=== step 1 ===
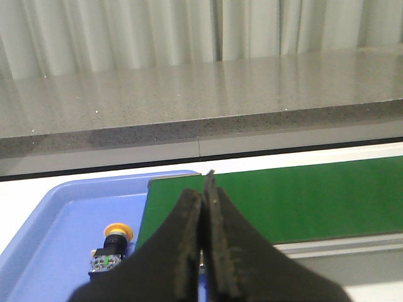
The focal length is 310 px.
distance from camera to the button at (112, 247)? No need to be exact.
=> It's 39 cm away.
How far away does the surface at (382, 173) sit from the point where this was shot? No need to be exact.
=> Its depth is about 41 cm.
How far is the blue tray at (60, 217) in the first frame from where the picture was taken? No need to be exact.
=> 51 cm from the camera.
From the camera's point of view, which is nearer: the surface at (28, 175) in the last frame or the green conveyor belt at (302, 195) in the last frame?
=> It's the green conveyor belt at (302, 195) in the last frame.
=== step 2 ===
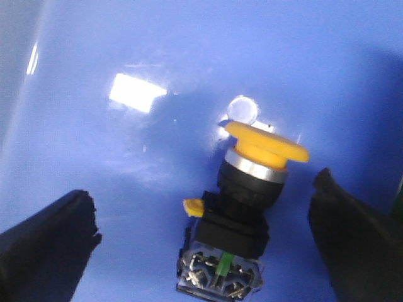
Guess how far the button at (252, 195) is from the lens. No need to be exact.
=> It's about 13 cm away.
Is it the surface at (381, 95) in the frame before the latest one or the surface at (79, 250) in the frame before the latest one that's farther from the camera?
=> The surface at (381, 95) in the frame before the latest one is the more distant one.
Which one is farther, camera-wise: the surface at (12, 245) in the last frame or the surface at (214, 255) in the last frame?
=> The surface at (214, 255) in the last frame is further away.
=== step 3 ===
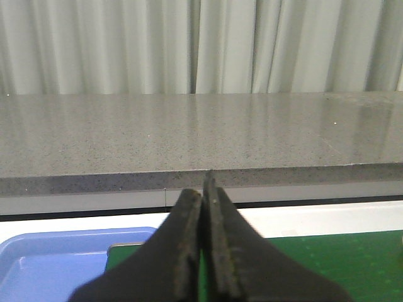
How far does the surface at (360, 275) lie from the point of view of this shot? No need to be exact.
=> It's 39 cm away.
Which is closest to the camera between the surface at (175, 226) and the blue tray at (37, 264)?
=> Should be the surface at (175, 226).
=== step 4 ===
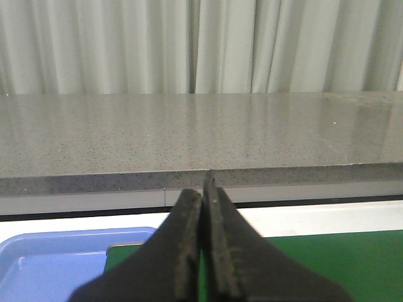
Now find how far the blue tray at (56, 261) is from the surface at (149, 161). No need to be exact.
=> I'd say 23 cm.
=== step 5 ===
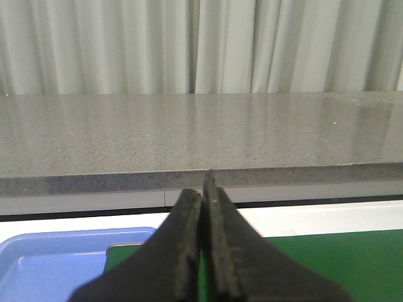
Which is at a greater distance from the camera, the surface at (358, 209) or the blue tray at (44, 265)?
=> I'd go with the surface at (358, 209).
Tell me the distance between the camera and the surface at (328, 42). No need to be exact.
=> It's about 114 cm away.
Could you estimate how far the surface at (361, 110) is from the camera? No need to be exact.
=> Maybe 95 cm.
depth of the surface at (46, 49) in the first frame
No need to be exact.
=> Close to 114 cm.
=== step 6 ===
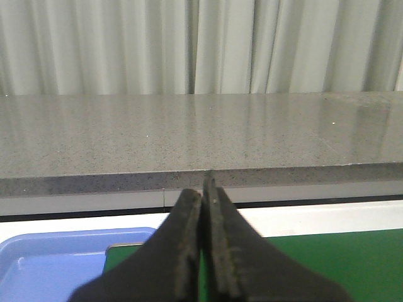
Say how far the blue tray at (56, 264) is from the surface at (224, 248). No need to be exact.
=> Looks like 52 cm.
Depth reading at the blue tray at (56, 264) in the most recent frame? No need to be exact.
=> I'd estimate 50 cm.
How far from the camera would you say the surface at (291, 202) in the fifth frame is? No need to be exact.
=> Maybe 65 cm.
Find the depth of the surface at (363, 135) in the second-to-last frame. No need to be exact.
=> It's 76 cm away.
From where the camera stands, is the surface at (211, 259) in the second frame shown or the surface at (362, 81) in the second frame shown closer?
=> The surface at (211, 259) in the second frame shown sits closer.
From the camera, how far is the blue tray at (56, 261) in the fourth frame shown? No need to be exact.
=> Approximately 50 cm.
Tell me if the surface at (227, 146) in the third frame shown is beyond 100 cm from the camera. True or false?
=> False
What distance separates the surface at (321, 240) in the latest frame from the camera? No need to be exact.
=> About 45 cm from the camera.
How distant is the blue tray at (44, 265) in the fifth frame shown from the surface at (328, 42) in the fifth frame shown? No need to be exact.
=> Approximately 111 cm.
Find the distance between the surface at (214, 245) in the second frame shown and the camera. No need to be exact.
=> Estimated at 13 cm.
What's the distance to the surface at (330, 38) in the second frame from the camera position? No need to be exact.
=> About 16 cm.
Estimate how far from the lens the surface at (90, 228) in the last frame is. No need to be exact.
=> Maybe 58 cm.
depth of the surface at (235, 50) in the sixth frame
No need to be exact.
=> About 112 cm from the camera.
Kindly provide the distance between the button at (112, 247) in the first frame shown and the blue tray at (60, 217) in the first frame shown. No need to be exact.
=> Approximately 17 cm.
